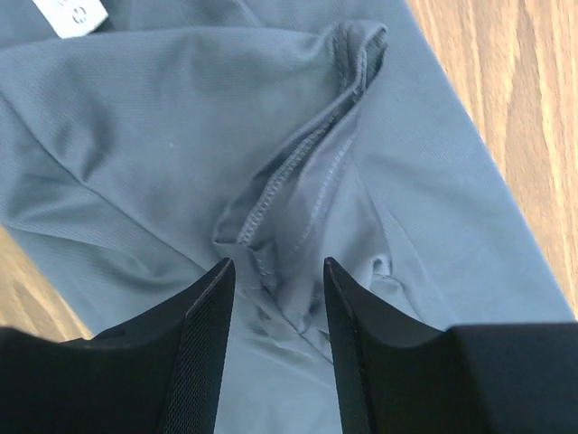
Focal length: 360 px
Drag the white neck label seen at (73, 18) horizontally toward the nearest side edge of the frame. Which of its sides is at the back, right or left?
right

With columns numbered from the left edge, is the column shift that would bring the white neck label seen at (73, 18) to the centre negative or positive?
positive

